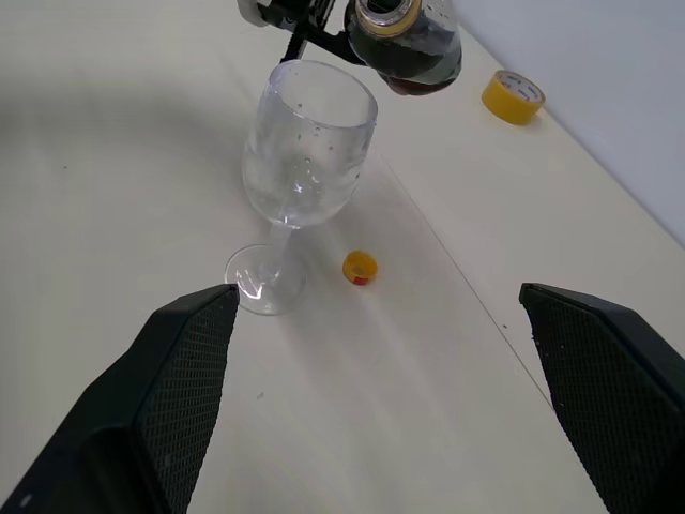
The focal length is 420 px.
I'd like the distance from the camera to the spot at pixel (306, 474).
Answer:
26.7 cm.
How much depth separates the spot at pixel (198, 403) from the spot at pixel (58, 220)?
Answer:
24.4 cm.
I want to know how far the spot at pixel (161, 481) is from the camera.
Answer:
6.2 cm.
Work out how far the spot at pixel (261, 444) is from the camera's viewpoint.
Answer:
27.0 cm.
What's the z-distance of the spot at pixel (531, 272) from the camera?
Answer:
45.7 cm.
Looking at this photo, what's the depth of the spot at pixel (341, 405)?
Answer:
30.3 cm.
